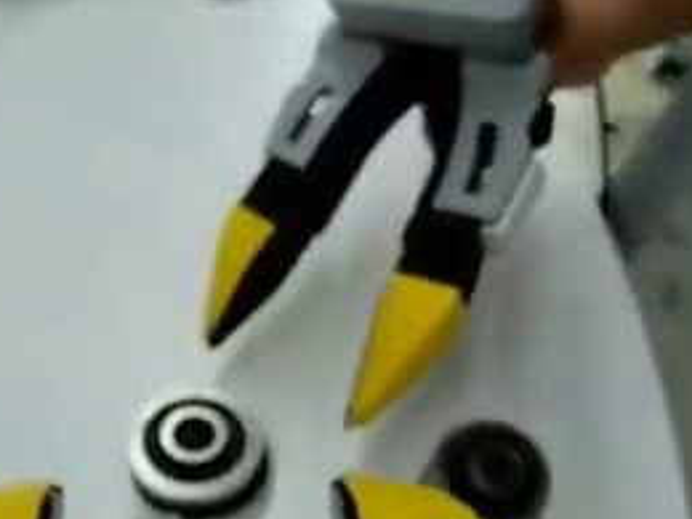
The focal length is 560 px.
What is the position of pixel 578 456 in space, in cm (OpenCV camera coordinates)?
(9.2, 7.3, 19.4)

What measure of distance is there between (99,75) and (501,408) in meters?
0.370

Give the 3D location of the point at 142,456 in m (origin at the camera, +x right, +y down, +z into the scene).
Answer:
(-0.056, 0.058, 0.149)

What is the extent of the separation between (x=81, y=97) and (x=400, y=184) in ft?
0.773

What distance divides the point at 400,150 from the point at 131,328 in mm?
206

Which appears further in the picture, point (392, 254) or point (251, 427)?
point (392, 254)

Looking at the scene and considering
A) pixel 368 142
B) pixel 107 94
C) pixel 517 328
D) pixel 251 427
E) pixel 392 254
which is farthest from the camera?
pixel 107 94

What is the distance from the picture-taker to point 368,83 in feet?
0.663

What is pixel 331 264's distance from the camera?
0.256 m

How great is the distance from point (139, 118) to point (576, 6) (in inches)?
10.68

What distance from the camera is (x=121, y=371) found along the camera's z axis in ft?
0.630

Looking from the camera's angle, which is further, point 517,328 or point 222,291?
point 517,328

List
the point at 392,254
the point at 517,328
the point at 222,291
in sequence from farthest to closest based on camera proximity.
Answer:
the point at 392,254
the point at 517,328
the point at 222,291

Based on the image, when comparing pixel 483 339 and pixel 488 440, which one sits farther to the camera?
pixel 483 339

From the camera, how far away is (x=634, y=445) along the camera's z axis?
0.200 metres

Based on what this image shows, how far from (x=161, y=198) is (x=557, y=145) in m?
0.282

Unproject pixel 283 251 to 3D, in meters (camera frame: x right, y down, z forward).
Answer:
(-0.022, -0.003, 0.198)

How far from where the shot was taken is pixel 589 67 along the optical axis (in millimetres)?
228

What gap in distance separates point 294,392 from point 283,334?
0.029 metres

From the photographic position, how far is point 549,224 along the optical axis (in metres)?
0.309

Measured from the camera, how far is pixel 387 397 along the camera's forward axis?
0.537ft

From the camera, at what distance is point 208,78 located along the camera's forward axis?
40.2cm

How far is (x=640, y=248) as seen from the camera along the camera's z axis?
0.318m
